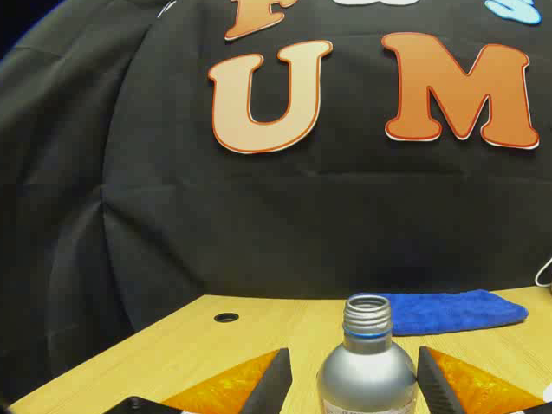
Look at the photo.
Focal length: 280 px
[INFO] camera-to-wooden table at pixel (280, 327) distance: 49 centimeters.
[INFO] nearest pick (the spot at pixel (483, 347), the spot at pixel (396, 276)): The spot at pixel (483, 347).
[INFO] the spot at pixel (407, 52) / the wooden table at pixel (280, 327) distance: 71 centimeters.
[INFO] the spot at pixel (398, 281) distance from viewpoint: 54 centimeters.
